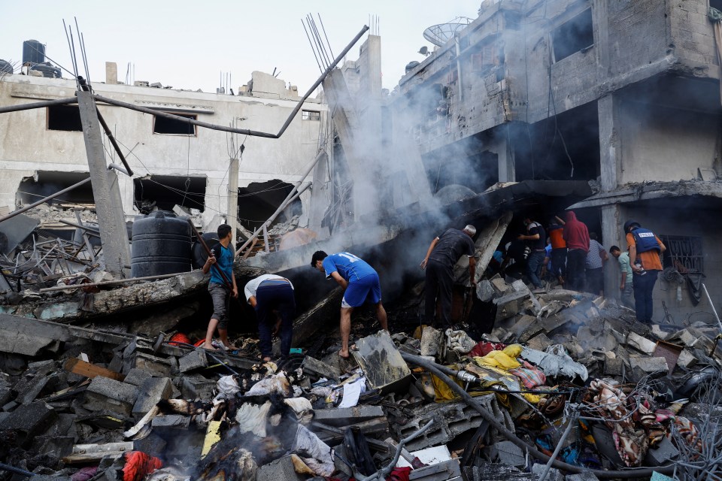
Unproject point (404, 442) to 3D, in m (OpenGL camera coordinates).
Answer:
(0.32, -1.50, -3.58)

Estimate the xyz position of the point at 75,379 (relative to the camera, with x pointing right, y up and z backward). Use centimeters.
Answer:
(-288, -140, -485)

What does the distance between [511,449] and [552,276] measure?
6152 mm

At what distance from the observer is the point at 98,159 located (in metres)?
7.08

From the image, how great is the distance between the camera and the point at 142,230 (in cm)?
699

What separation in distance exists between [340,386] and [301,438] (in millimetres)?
1252

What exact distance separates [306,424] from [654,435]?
2.94 m

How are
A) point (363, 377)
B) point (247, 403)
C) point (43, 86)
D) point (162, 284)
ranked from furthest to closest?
point (43, 86), point (162, 284), point (363, 377), point (247, 403)

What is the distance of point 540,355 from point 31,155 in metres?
19.6

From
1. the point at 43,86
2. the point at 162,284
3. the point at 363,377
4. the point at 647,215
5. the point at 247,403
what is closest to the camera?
the point at 247,403

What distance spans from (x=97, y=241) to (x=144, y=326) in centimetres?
926

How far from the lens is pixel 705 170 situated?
37.4 ft

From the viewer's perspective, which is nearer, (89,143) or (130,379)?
(130,379)

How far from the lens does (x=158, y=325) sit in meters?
6.48

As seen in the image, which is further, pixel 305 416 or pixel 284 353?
pixel 284 353

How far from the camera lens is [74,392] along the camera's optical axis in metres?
4.54

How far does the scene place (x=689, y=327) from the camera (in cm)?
718

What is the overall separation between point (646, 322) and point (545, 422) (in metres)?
4.06

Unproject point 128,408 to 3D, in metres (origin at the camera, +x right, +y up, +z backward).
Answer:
(-2.12, -1.53, -4.38)

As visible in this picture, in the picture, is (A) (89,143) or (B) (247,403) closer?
(B) (247,403)

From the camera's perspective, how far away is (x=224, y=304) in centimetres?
616

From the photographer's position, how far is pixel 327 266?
19.0 feet

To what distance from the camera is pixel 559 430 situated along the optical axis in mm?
4309
